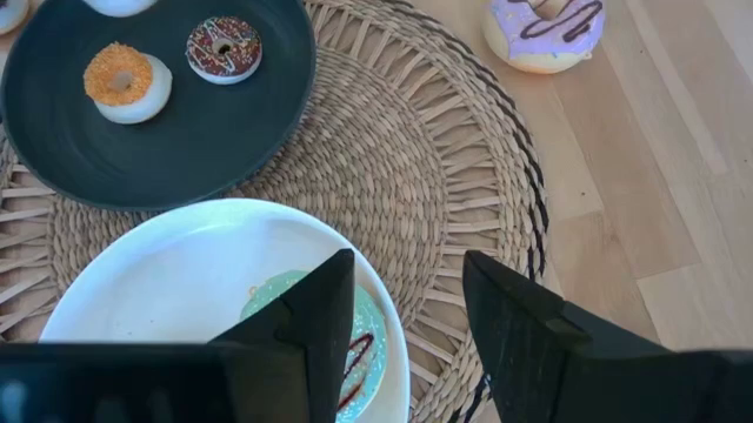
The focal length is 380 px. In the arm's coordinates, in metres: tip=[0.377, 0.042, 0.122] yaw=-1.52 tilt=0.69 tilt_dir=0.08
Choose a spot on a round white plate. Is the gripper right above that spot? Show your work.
Round white plate: at (152, 264)
Going straight down, the gripper lands at: (399, 305)
Gap right in the image ≈ -0.147 m
Gap up in the image ≈ 0.024 m
Image right, in the arm's axes = (cos(yaw), sin(yaw)) = (cos(-1.52), sin(-1.52)) = (0.051, -0.999)
Image up, in the arm's axes = (-sin(yaw), cos(yaw)) = (0.999, 0.051)
Move = gap right × image right + gap up × image up = -0.147 × (0.051, -0.999) + 0.024 × (0.999, 0.051) = (0.016, 0.148) m
New position = tip + move = (0.377, 0.042) + (0.016, 0.148) = (0.393, 0.190) m
Distance to move = √(0.016² + 0.148²) = 0.149 m
Lined up (within 0.02 m)? 0.149 ≥ 0.02, so no
